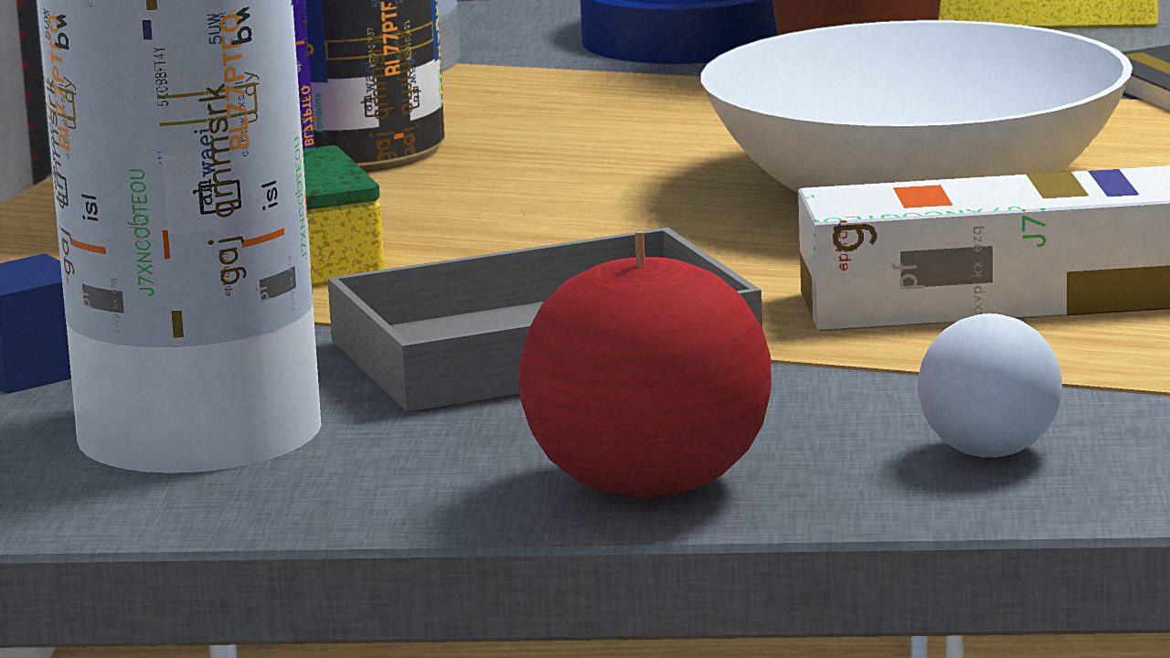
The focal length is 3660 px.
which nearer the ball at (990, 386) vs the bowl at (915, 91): The ball
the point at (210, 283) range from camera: 1.09 metres
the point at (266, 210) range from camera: 1.09 metres
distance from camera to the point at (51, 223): 1.37 metres
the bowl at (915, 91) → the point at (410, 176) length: 0.20 metres
